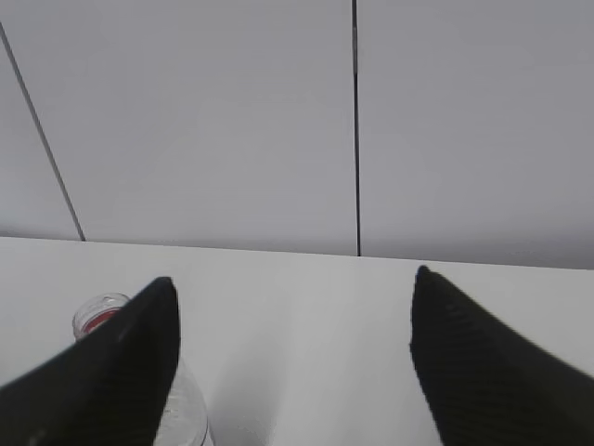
[request] Estimate depth: the spot at pixel x=464, y=282. A rough figure will do.
[reply] roughly 53 centimeters
[request] From the camera's viewpoint, is the spot at pixel x=510, y=69 closer in than the spot at pixel x=32, y=432? Answer yes or no.
[reply] no
[request] Is the spot at pixel x=292, y=169 in excess of 100 centimeters from the lens? Answer yes or no.
[reply] no
[request] depth from camera for the spot at pixel x=440, y=73
A rough figure will do.
[reply] roughly 46 centimeters
[request] What is the distance between the camera and the spot at pixel x=548, y=286? A rough figure will do.
[reply] roughly 51 centimeters
[request] At what distance from the camera does the spot at pixel x=481, y=53 appear? A rough figure will do.
[reply] roughly 44 centimeters
[request] Any idea how far the spot at pixel x=481, y=53 is from the spot at pixel x=292, y=169? A rough figure will do.
[reply] roughly 24 centimeters
